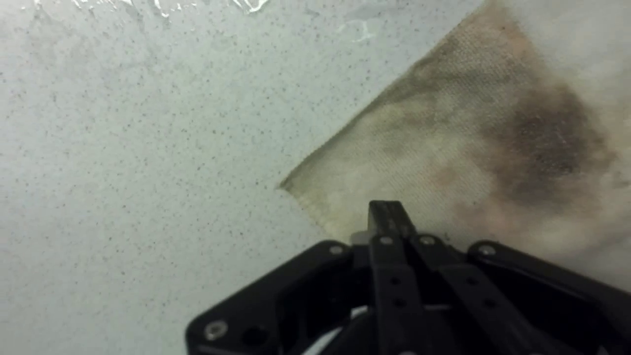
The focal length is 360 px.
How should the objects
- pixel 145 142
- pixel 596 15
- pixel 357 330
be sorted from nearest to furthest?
pixel 357 330, pixel 596 15, pixel 145 142

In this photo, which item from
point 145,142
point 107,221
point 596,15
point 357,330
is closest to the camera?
point 357,330

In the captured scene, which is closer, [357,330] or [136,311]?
[357,330]

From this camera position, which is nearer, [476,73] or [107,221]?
[476,73]

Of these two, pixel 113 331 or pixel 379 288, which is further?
pixel 113 331

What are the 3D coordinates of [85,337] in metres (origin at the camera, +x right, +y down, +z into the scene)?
(-0.199, 0.138, 0.311)

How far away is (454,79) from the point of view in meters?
0.21

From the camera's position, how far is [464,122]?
213 mm

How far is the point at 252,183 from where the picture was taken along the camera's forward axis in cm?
25.0

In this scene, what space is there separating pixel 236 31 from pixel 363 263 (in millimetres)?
179

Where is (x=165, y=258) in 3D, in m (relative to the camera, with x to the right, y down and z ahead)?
(-0.116, 0.062, 0.278)

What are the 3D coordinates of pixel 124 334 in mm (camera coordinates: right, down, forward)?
(-159, 130, 301)

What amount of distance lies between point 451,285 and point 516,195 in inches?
5.73

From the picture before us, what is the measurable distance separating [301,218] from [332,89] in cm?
8.8

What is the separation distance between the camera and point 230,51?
0.24m

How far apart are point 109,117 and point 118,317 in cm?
16.4

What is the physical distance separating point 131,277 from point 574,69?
332 mm

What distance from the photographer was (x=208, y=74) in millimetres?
243

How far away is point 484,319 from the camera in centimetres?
8.3

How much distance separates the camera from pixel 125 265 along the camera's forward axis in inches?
11.31

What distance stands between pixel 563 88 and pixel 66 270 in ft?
1.25

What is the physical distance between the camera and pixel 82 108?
26.8 cm

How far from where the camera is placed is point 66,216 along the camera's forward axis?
0.953 ft
